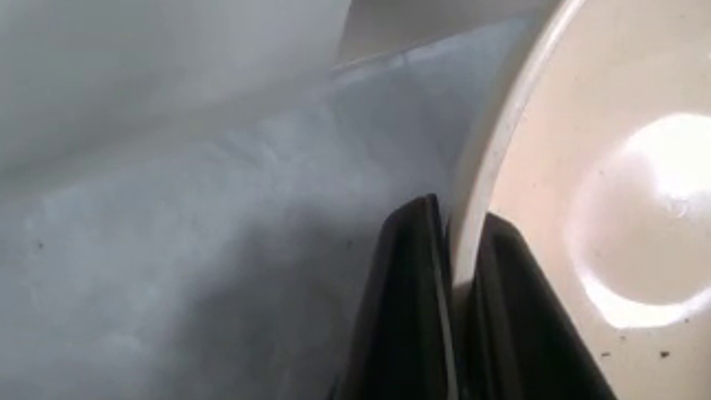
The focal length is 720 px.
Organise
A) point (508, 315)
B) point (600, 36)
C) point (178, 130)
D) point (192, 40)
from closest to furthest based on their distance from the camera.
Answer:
1. point (508, 315)
2. point (600, 36)
3. point (192, 40)
4. point (178, 130)

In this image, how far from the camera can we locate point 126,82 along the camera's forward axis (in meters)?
0.46

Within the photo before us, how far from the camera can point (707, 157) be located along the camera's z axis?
0.17 m

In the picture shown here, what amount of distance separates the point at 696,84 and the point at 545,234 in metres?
0.05

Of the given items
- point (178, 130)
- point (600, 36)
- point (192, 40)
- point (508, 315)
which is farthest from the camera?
point (178, 130)

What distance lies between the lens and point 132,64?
439 millimetres

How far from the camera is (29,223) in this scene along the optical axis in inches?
27.14

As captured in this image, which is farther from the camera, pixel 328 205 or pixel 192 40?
pixel 328 205

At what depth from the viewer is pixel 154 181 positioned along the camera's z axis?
2.372 ft

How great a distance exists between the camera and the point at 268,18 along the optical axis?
17.73 inches

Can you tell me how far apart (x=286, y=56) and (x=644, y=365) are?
0.41 meters

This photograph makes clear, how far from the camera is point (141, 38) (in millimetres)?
407

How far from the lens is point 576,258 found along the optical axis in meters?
0.17

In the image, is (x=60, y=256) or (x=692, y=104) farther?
(x=60, y=256)

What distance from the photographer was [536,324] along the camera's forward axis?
90 mm

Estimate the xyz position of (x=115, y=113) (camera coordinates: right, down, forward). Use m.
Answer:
(-0.168, -0.060, 0.520)

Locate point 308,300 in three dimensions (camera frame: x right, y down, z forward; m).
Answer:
(-0.047, 0.104, 0.735)

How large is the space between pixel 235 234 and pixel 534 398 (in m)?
0.67

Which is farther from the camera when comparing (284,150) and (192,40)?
(284,150)

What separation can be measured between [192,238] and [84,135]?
0.675ft

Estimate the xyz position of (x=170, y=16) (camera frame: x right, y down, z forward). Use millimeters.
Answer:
(-97, -96, 392)

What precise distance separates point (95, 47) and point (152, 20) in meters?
0.03

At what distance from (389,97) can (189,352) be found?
1.105 feet
